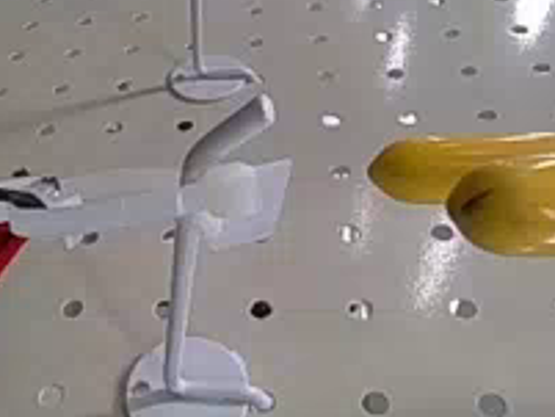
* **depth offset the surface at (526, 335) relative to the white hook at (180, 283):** 61 mm
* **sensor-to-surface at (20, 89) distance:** 255 mm
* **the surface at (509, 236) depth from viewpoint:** 72 mm
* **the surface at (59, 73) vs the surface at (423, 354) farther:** the surface at (59, 73)
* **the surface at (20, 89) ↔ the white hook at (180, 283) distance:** 182 mm
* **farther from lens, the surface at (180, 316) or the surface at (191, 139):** the surface at (191, 139)
